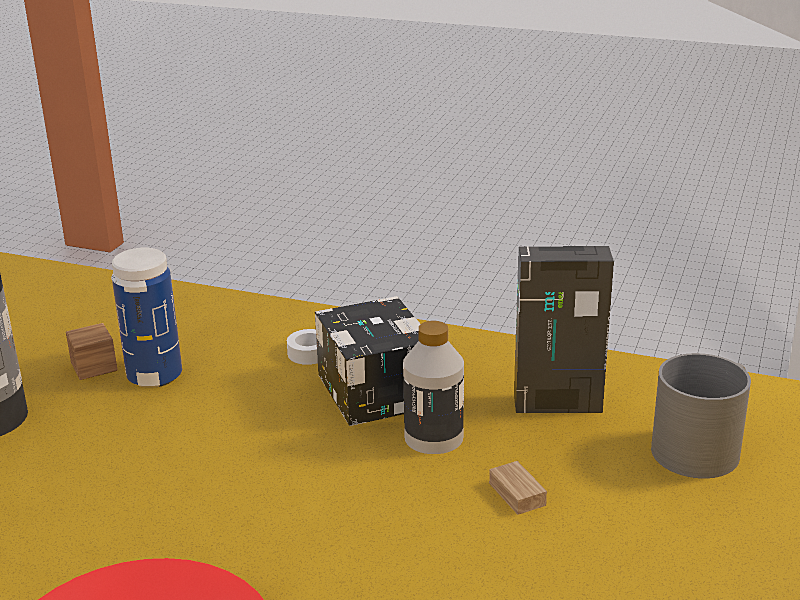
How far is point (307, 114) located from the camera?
452.2 cm

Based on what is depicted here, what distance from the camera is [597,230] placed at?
136.93 inches

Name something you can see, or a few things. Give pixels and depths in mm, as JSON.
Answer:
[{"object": "cube", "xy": [91, 351], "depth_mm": 1309}, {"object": "block", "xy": [517, 487], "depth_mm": 1095}]

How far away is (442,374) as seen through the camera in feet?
3.723

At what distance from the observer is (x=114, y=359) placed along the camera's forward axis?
1.327 m

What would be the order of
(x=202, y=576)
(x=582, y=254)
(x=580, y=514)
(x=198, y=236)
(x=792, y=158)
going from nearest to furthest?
(x=202, y=576), (x=580, y=514), (x=582, y=254), (x=198, y=236), (x=792, y=158)

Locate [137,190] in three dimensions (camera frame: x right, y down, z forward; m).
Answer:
(-0.881, -0.368, 3.839)

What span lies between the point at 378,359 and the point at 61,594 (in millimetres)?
397

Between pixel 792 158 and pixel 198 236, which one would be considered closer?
pixel 198 236

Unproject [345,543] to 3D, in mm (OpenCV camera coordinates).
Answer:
(-50, 224, 1053)

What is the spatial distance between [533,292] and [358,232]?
2350 mm

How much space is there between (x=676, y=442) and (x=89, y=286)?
0.817 meters

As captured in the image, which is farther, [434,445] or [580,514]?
[434,445]

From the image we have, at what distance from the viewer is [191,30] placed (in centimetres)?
574.1

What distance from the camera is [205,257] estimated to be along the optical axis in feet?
11.021

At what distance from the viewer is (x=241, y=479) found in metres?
1.143

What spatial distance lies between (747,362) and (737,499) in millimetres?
1749

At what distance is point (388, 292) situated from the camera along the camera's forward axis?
10.290ft
